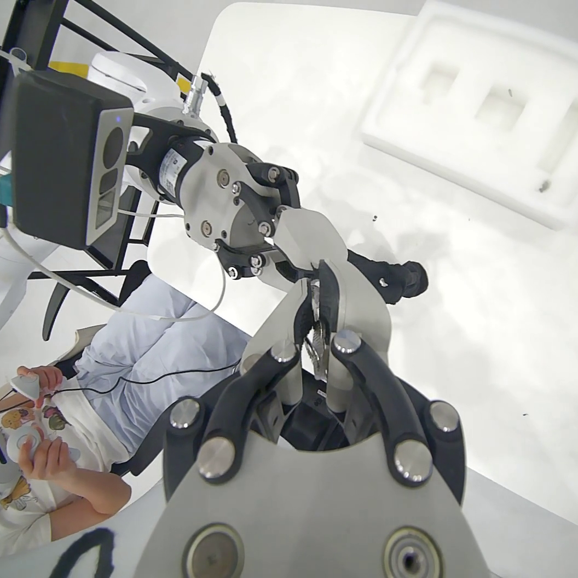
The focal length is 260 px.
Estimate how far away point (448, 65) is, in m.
0.339
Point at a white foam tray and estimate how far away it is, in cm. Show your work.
Pixel: (502, 120)
Edge pixels: (469, 188), (541, 31)
Size in the image = sqrt((541 - 469)**2 + (188 - 31)**2) = 173 px
Actual size ~ 21.0 cm
Distance from the camera = focal length * actual size / size in the image = 260 * 21.0 / 173 = 31.6 cm
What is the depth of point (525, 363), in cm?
34.7
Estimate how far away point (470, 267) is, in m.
0.369
